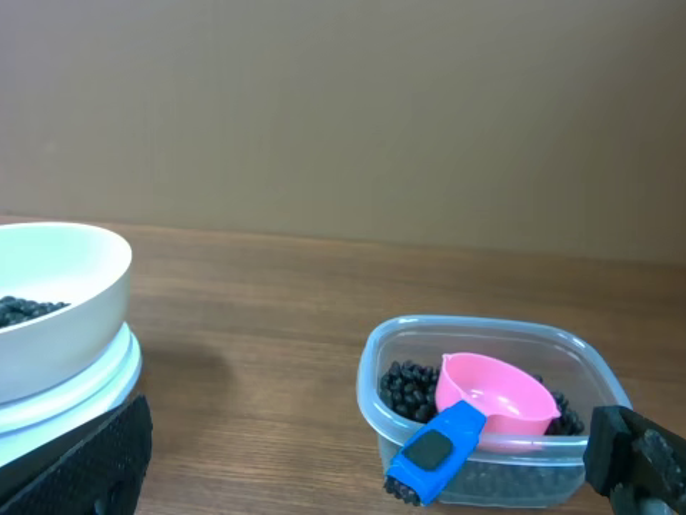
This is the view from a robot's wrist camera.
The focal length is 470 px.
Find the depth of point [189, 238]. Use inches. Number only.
24.6
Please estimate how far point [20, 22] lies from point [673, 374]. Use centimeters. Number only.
79.2
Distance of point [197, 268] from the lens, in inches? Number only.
21.5
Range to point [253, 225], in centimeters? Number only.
64.6
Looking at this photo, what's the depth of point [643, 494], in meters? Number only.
0.077
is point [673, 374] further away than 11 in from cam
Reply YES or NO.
YES
